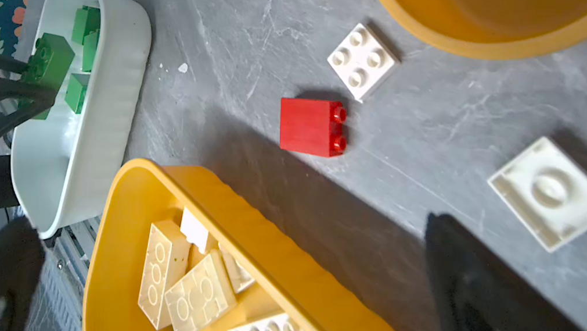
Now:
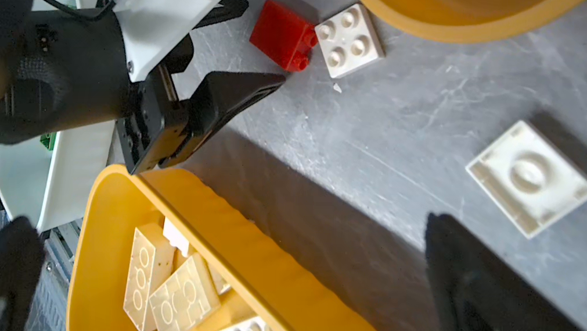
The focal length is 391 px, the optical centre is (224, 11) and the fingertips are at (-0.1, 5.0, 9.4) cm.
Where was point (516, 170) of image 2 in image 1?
[538, 185]
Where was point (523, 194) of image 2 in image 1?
[544, 208]
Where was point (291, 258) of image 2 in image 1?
[311, 259]
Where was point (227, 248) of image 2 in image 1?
[250, 244]
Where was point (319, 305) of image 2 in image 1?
[340, 305]
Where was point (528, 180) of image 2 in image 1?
[549, 195]
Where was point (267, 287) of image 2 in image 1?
[290, 283]
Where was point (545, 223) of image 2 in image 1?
[566, 237]
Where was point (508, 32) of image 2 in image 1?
[534, 51]
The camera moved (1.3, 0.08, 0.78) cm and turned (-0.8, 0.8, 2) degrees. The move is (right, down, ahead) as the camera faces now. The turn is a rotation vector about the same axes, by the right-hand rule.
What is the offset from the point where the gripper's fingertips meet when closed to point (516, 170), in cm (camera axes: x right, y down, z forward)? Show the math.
Same point in image 1: (538, 185)
Lens distortion: small
Without the rotation = (538, 185) rotated by (0.8, -0.8, -2) degrees = (533, 166)
Disparity in x = 533 - 516 = 17 px
Pixels from centre = 533 - 224 = 309 px
Depth = (focal length * move right - pixels from centre * move ahead) / disparity = (391 * 1.3 - 309 * 0.78) / 17 = (508.3 - 241.02) / 17 = 267.28 / 17 = 15.7 cm
Right of the camera: about 11.7 cm
Down from the camera: about 6.0 cm
Offset = (right, down, depth) - fingertips = (11.7, 6.0, 15.7) - (-0.1, 5.0, 9.4) = (11.8, 1.0, 6.3) cm
Between the fingers? no
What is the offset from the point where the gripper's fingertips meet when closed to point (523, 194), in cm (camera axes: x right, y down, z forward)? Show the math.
Same point in image 1: (544, 208)
Lens distortion: small
Without the rotation = (544, 208) rotated by (0.8, -0.8, -2) degrees = (539, 188)
Disparity in x = 539 - 523 = 16 px
Pixels from centre = 539 - 224 = 315 px
Depth = (focal length * move right - pixels from centre * move ahead) / disparity = (391 * 1.3 - 315 * 0.78) / 16 = (508.3 - 245.7) / 16 = 262.6 / 16 = 16.4 cm
Right of the camera: about 12.5 cm
Down from the camera: about 7.2 cm
Offset = (right, down, depth) - fingertips = (12.5, 7.2, 16.4) - (-0.1, 5.0, 9.4) = (12.6, 2.2, 7.0) cm
Between the fingers? no
